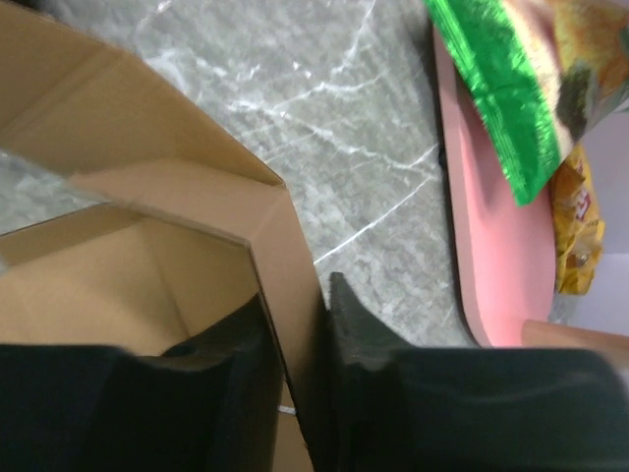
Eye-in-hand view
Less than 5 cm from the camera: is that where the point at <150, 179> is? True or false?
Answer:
False
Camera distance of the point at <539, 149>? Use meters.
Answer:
It's roughly 0.290 m from the lens.
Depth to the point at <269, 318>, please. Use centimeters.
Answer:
About 9.4 cm.
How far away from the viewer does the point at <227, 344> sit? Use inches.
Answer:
Roughly 3.2 in.
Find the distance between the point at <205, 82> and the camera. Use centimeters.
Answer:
I'd estimate 21.6 cm.
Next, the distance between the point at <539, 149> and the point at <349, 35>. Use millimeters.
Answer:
The distance is about 166 mm.
